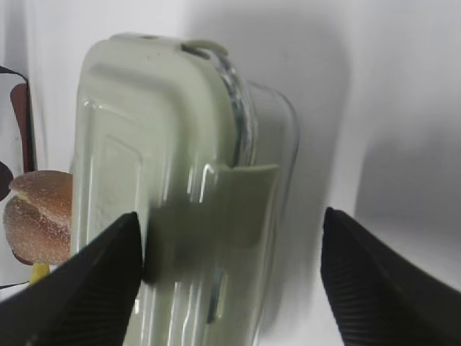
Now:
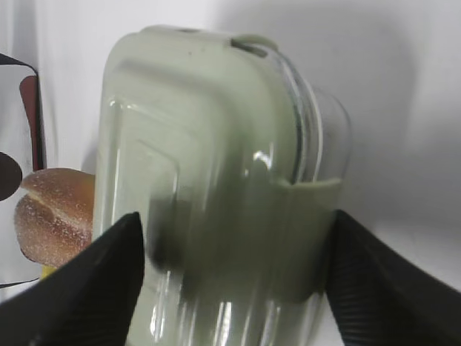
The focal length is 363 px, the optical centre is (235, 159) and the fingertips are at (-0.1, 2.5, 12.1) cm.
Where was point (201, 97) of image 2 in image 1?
[157, 95]
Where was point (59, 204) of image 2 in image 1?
[45, 202]
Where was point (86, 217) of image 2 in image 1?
[70, 214]
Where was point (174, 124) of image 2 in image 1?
[136, 121]
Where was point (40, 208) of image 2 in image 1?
[27, 207]
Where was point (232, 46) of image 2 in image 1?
[182, 50]
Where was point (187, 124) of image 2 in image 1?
[146, 120]
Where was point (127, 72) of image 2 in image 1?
[99, 76]
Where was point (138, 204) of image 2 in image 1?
[110, 195]
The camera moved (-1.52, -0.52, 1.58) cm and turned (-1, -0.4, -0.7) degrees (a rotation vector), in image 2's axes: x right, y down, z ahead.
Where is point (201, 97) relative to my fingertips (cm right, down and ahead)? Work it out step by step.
In image 1: (157, 95)
Lens distortion: small
Corrected for the turn = (157, 95) rotated by (1, 0.4, 0.7) degrees = (160, 88)
Disparity in x = 160 − 201 = -41 px
Pixels from centre = 160 − 235 = -75 px
Depth = (focal length × move right − pixels from centre × move ahead) / disparity = (363 × (-1.52) − (-75) × 1.58) / (-41) = (-551.76 − (-118.5)) / (-41) = -433.26 / (-41) = 10.6 cm
Right of the camera = (x − centre x) × depth / focal length = (201 − 235) × 10.6 / 363 = -1.0 cm
Down from the camera = (y − centre y) × depth / focal length = (97 − 159) × 10.6 / 363 = -1.8 cm
Offset = (right, down, depth) − fingertips = (-1.0, -1.8, 10.6) − (-0.1, 2.5, 12.1) = (-0.9, -4.3, -1.5) cm
Between the fingers? no
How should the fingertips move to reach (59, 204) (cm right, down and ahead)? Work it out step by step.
In image 1: (45, 202)
Lens distortion: small
Corrected for the turn = (45, 202) rotated by (1, 0.4, 0.7) degrees = (48, 193)
Disparity in x = 48 − 59 = -11 px
Pixels from centre = 48 − 235 = -187 px
Depth = (focal length × move right − pixels from centre × move ahead) / disparity = (363 × (-1.52) − (-187) × 1.58) / (-11) = (-551.76 − (-295.46)) / (-11) = -256.3 / (-11) = 23.3 cm
Right of the camera ≈ -11.2 cm
Down from the camera ≈ 2.8 cm
Offset = (right, down, depth) − fingertips = (-11.2, 2.8, 23.3) − (-0.1, 2.5, 12.1) = (-11.1, 0.3, 11.2) cm
Between the fingers? no
